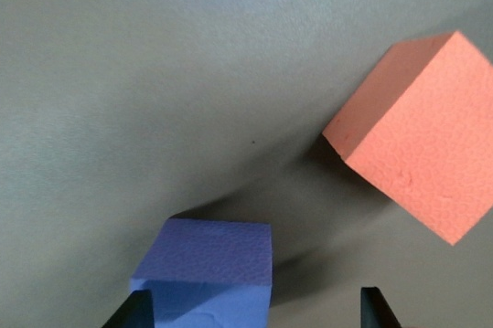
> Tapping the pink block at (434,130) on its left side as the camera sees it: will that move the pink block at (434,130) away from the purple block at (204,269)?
Yes.
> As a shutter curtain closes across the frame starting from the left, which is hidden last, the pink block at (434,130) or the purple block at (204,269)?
The pink block.
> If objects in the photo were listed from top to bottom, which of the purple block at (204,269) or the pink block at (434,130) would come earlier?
The pink block.
